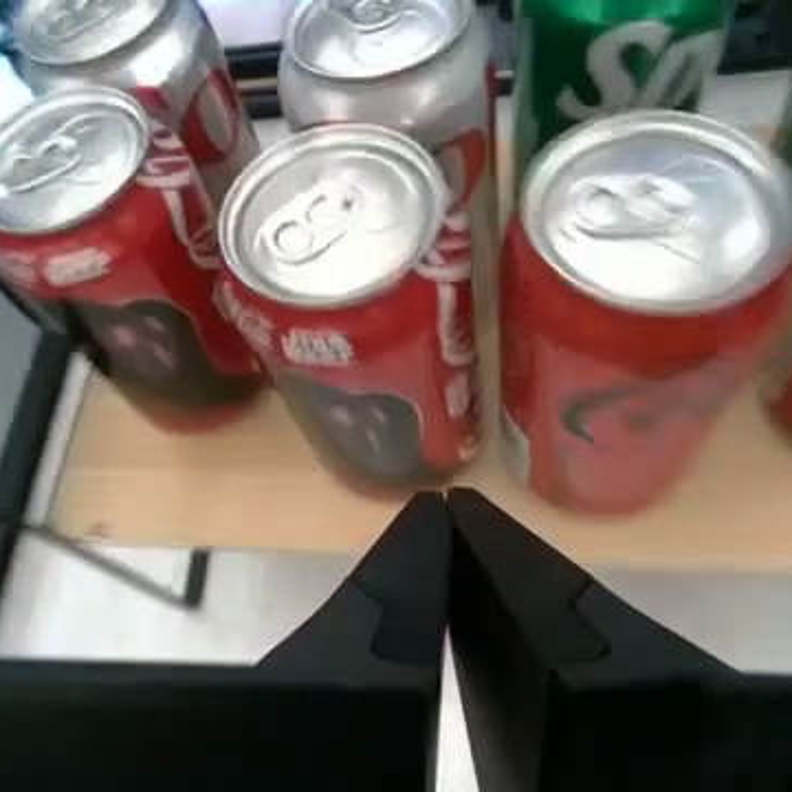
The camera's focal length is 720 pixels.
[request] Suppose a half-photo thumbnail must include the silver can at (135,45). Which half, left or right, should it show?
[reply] left
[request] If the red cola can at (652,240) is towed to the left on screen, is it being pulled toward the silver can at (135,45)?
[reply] yes
